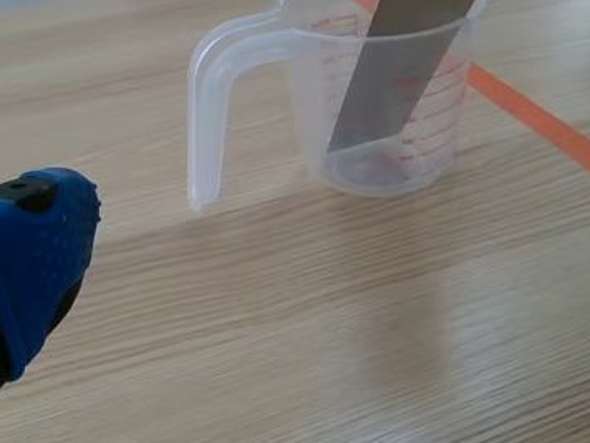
For my depth test, please say which of the spot at (x=448, y=193) and the spot at (x=355, y=365) is the farther object. Answer: The spot at (x=448, y=193)
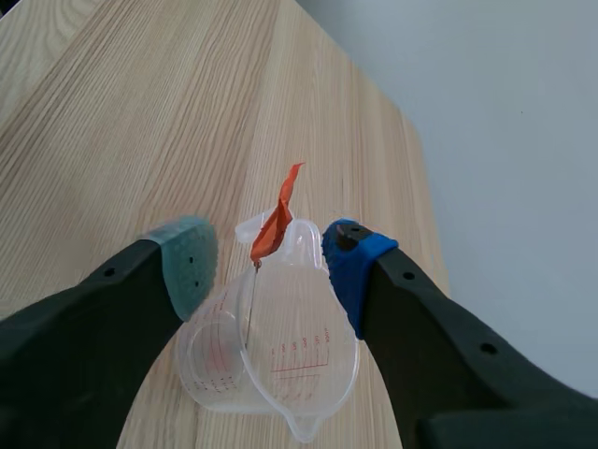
For my depth test, please say which of the spot at (x=499, y=295) and the spot at (x=105, y=96) is the farther object. Answer: The spot at (x=499, y=295)
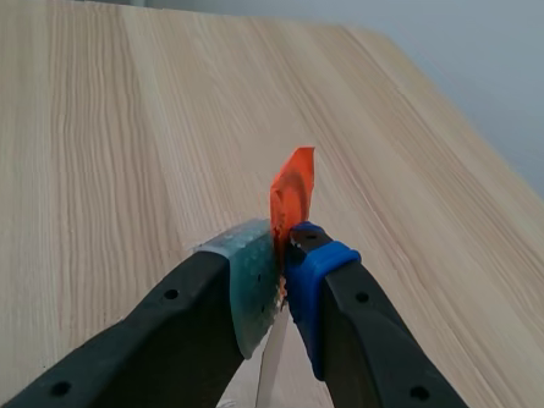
For my depth test, please say which of the spot at (x=97, y=288) and the spot at (x=428, y=255) is the farther object. Answer: The spot at (x=428, y=255)
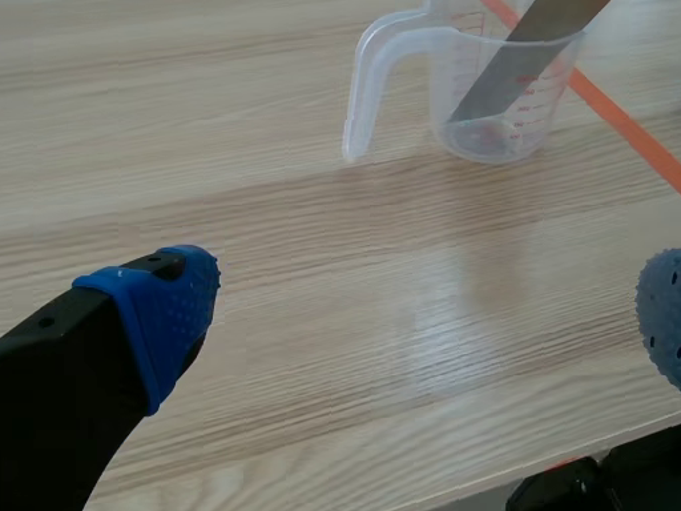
For my depth test, please say which of the plate at (x=540, y=33) and the spot at (x=605, y=156) is the farther object. Answer: The spot at (x=605, y=156)
